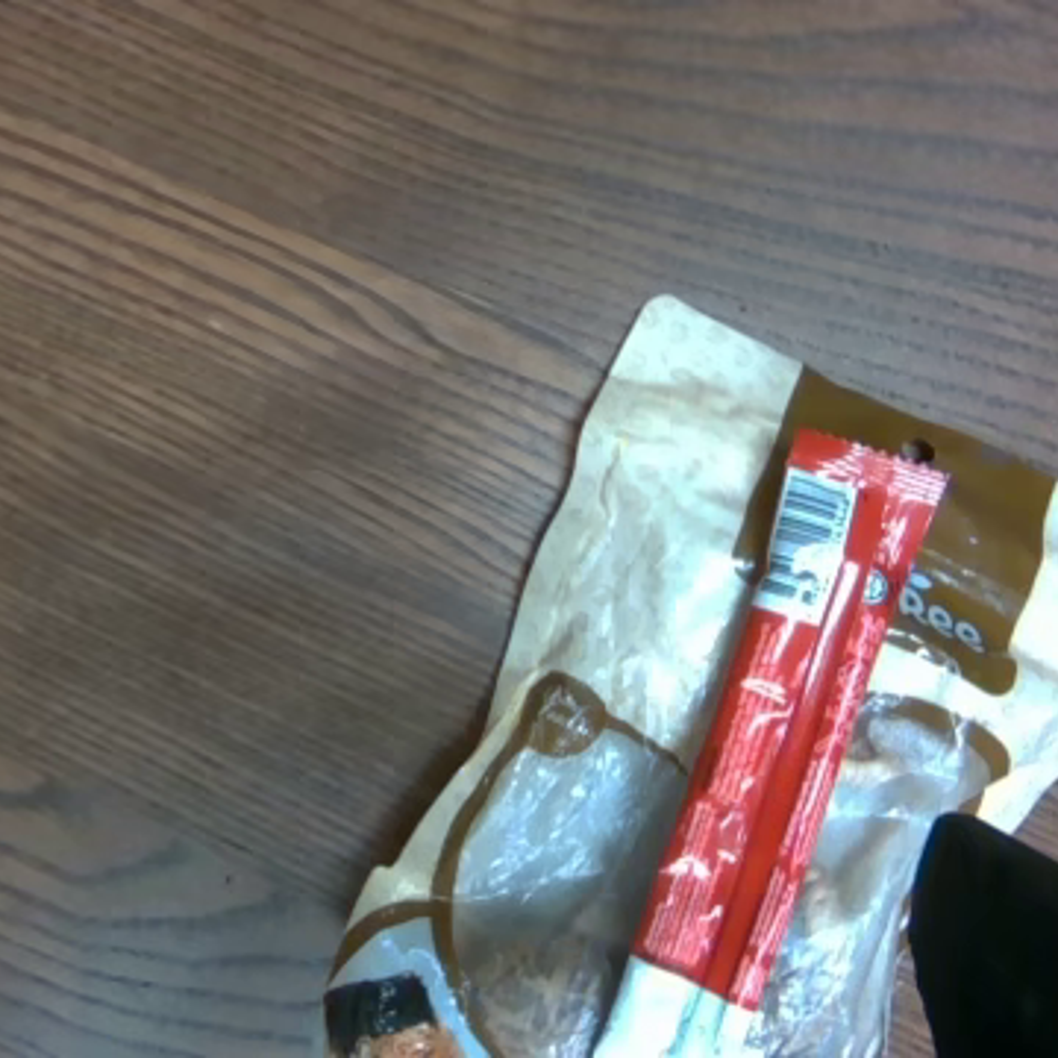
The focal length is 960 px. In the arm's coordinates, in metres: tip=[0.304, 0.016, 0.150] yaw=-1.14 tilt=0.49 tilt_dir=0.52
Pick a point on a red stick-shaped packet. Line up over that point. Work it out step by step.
Red stick-shaped packet: pixel (859, 498)
Spot straight below the gripper: (419, 680)
Error right in the picture ≈ 0.099 m
Error up in the picture ≈ 0.047 m
Picture right, in the arm's axes = (cos(yaw), sin(yaw)) = (cos(-1.14), sin(-1.14)) = (0.418, -0.909)
Picture up, in the arm's axes = (-sin(yaw), cos(yaw)) = (0.909, 0.418)
Move = error right * picture right + error up * picture up = 0.099 * (0.418, -0.909) + 0.047 * (0.909, 0.418) = (0.084, -0.070) m
New position = tip + move = (0.304, 0.016) + (0.084, -0.070) = (0.388, -0.054) m
Length of the move = sqrt(0.084^2 + (-0.070)^2) = 0.109 m
Lined up before moving (within 0.02 m)? 0.109 >= 0.02, so no
